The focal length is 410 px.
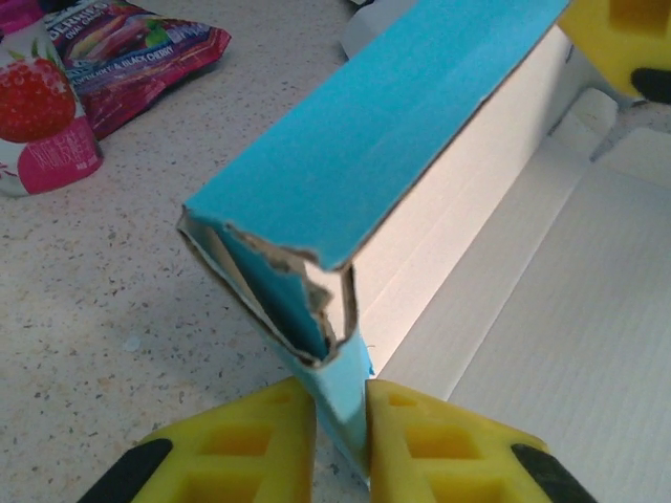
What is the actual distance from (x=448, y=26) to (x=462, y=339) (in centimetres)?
14.0

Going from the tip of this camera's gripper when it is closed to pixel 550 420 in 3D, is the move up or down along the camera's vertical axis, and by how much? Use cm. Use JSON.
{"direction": "down", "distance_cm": 3.0}

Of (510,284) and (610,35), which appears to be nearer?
(610,35)

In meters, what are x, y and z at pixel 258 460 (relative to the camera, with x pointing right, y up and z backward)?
(-0.011, -0.031, -0.059)

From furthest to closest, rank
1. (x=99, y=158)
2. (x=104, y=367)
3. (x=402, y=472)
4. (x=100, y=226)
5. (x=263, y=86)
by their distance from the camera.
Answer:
(x=263, y=86) > (x=99, y=158) > (x=100, y=226) > (x=104, y=367) > (x=402, y=472)

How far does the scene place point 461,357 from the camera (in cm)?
17.1

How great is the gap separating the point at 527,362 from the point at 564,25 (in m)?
0.133

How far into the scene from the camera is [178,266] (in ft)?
0.676

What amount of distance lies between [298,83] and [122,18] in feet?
0.475

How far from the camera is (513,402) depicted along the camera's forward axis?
158 mm

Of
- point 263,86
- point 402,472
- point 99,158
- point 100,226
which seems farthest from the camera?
point 263,86

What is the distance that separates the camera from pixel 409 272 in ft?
0.515

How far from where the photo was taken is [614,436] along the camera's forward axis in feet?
0.488

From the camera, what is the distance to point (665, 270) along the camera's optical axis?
193mm

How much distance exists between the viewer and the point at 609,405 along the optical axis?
15.6cm

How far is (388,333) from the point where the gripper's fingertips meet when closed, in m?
0.070

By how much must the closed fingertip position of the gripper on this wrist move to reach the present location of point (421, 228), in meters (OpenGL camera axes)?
(0.031, 0.042, -0.060)

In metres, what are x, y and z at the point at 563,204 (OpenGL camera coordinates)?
(0.125, 0.025, -0.222)

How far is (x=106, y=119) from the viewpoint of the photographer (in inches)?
10.68

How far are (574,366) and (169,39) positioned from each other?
0.327 meters

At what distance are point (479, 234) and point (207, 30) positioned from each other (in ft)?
0.852

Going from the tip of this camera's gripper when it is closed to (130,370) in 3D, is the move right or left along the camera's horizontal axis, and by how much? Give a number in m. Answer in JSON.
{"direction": "left", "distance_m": 0.089}

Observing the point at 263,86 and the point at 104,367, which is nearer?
the point at 104,367

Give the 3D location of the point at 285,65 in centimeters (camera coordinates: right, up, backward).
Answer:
(-4.0, 14.9, -32.8)

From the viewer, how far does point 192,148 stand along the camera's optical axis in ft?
0.874

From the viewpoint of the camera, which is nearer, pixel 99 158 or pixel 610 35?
pixel 610 35

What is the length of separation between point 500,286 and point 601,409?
0.204 ft
